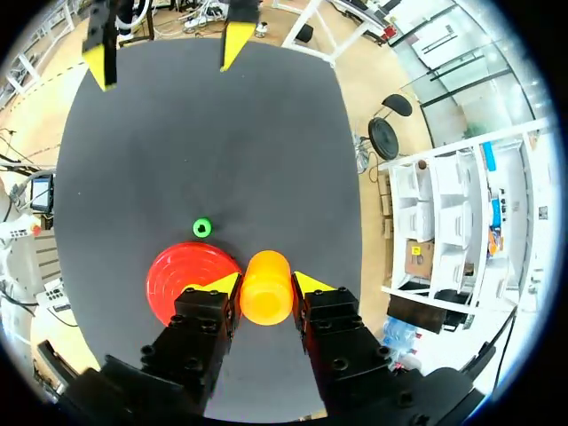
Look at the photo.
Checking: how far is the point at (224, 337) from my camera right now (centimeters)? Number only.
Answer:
6.7
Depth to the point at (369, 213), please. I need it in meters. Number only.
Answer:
1.384
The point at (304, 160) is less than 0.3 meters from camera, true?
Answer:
no
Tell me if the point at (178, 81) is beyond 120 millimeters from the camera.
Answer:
yes
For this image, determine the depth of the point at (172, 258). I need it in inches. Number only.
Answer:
9.7
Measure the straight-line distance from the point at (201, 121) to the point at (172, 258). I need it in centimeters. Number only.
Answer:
23.5
